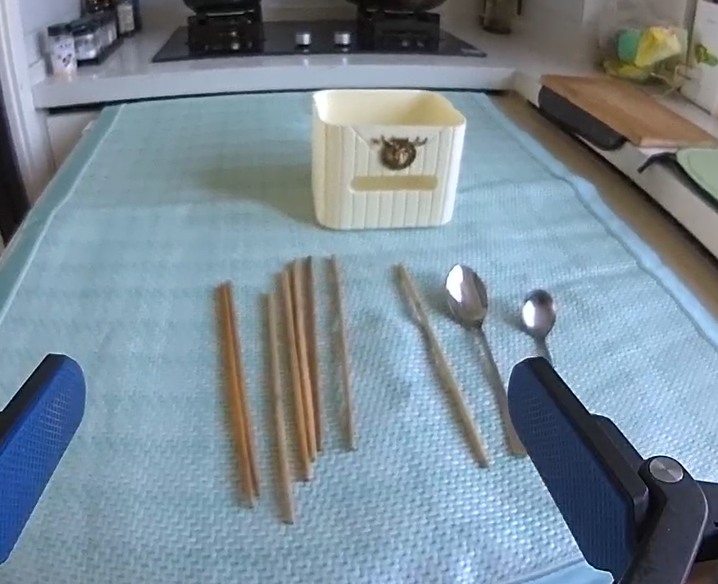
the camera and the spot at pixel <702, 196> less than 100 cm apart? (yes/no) Yes.
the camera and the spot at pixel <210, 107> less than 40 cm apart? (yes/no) No.
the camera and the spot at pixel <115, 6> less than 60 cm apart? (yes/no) No.
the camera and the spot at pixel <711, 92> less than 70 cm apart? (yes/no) No.
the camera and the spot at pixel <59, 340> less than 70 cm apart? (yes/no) Yes.
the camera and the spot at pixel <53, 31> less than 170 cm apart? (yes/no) Yes.
